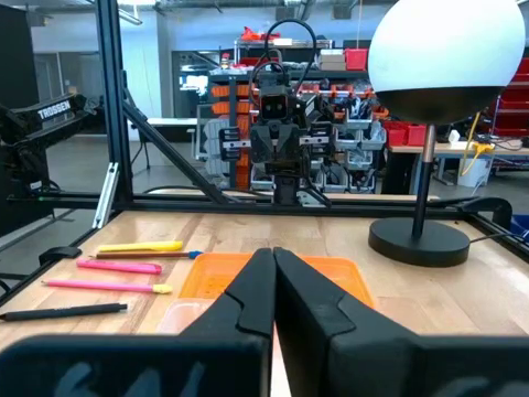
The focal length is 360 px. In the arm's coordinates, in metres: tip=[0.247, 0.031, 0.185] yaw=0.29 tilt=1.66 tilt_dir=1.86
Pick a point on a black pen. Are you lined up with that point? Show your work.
Black pen: at (96, 309)
Going straight down, the gripper lands: below the image
Gap right in the image ≈ -0.179 m
Gap up in the image ≈ 0.272 m
Image right, in the arm's axes = (cos(yaw), sin(yaw)) = (cos(0.29), sin(0.29)) = (0.958, 0.286)
Image up, in the arm's axes = (-sin(yaw), cos(yaw)) = (-0.286, 0.958)
Move = gap right × image right + gap up × image up = -0.179 × (0.958, 0.286) + 0.272 × (-0.286, 0.958) = (-0.249, 0.209) m
New position = tip + move = (0.247, 0.031) + (-0.249, 0.209) = (-0.002, 0.240) m
Distance to move = √((-0.249)² + 0.209²) = 0.325 m
Lined up (within 0.02 m)? 0.325 ≥ 0.02, so no
